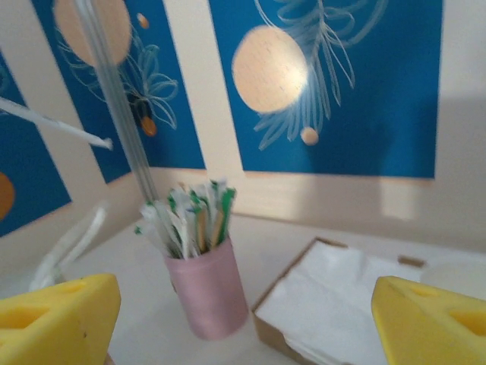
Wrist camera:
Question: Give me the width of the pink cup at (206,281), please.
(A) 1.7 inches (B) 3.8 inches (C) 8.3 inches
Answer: (B)

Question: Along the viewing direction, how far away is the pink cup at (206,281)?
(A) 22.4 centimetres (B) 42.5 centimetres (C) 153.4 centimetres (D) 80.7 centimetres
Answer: (B)

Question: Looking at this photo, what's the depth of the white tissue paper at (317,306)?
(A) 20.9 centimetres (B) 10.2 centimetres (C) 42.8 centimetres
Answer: (C)

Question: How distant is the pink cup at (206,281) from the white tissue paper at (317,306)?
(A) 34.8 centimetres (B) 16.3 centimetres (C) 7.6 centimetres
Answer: (B)

